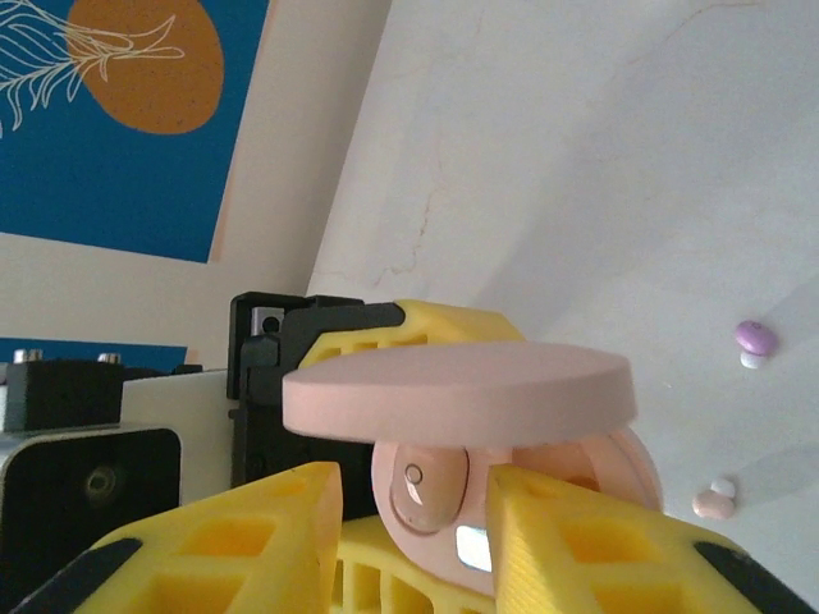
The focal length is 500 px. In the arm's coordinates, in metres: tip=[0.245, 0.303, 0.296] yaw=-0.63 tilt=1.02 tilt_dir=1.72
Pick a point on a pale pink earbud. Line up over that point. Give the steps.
Pale pink earbud: pixel (430, 476)
Spot straight below the gripper: (437, 483)
Error right in the picture: about -0.002 m
Error up in the picture: about 0.001 m
Picture right, in the arm's axes = (cos(yaw), sin(yaw)) = (cos(-0.63), sin(-0.63)) = (0.808, -0.589)
Picture up, in the arm's axes = (-sin(yaw), cos(yaw)) = (0.589, 0.808)
Move = error right * picture right + error up * picture up = -0.002 * (0.808, -0.589) + 0.001 * (0.589, 0.808) = (-0.001, 0.002) m
Goal = tip + move = (0.245, 0.303) + (-0.001, 0.002) = (0.244, 0.305) m
Length of the move = sqrt((-0.001)^2 + 0.002^2) = 0.002 m
Lined up to begin with (within 0.02 m)? 0.002 < 0.02, so yes
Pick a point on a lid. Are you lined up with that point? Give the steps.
Lid: pixel (513, 393)
Spot straight below the gripper: (437, 483)
Error right in the picture: about 0.035 m
Error up in the picture: about 0.017 m
Picture right, in the arm's axes = (cos(yaw), sin(yaw)) = (cos(-0.63), sin(-0.63)) = (0.808, -0.589)
Picture up, in the arm's axes = (-sin(yaw), cos(yaw)) = (0.589, 0.808)
Move = error right * picture right + error up * picture up = 0.035 * (0.808, -0.589) + 0.017 * (0.589, 0.808) = (0.038, -0.007) m
Goal = tip + move = (0.245, 0.303) + (0.038, -0.007) = (0.283, 0.296) m
Length of the move = sqrt(0.038^2 + (-0.007)^2) = 0.039 m
Lined up (within 0.02 m)? 0.039 >= 0.02, so no
